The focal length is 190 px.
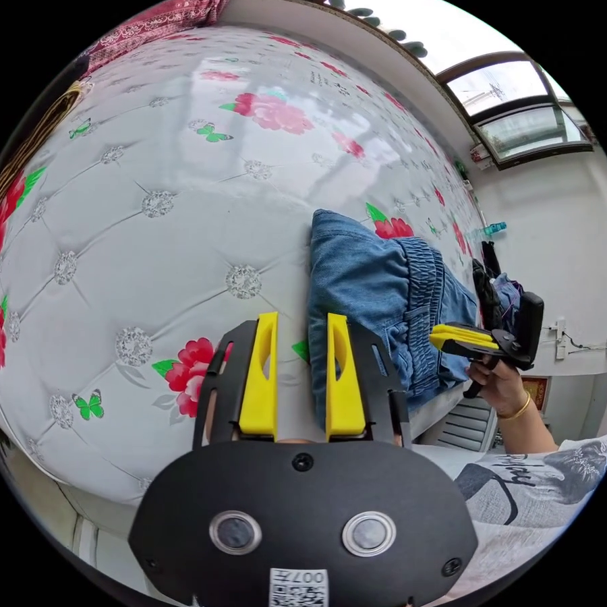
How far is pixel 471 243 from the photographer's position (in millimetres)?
779

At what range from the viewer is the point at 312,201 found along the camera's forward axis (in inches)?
10.19

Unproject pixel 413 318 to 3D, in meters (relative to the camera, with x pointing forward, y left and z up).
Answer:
(0.245, -0.158, -0.019)

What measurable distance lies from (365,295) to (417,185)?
1.761ft

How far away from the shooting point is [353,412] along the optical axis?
0.211ft

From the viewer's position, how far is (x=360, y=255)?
210 millimetres

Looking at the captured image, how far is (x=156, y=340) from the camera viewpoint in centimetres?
14.9

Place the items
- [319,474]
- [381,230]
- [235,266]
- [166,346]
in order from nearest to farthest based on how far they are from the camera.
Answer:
[319,474] → [166,346] → [235,266] → [381,230]

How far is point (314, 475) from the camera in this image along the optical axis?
0.130ft

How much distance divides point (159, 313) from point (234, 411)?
14.9 centimetres

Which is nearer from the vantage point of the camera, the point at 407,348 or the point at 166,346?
the point at 166,346

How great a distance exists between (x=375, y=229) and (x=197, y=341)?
323 mm

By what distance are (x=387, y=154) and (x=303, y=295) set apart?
1.727 ft

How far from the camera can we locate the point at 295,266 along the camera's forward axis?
0.23 m

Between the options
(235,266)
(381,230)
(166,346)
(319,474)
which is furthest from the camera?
(381,230)

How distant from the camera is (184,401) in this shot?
14.9 cm

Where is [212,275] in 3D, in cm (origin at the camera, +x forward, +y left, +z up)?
(18.4, 9.5, 3.0)

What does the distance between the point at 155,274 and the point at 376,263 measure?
244 mm

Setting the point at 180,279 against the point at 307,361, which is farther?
the point at 307,361

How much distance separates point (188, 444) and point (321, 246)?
10.29 inches

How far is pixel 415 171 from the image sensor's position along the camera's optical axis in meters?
0.50

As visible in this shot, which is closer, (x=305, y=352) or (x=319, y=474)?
(x=319, y=474)

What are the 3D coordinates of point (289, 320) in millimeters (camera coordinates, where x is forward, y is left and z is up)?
(215, 16, -19)
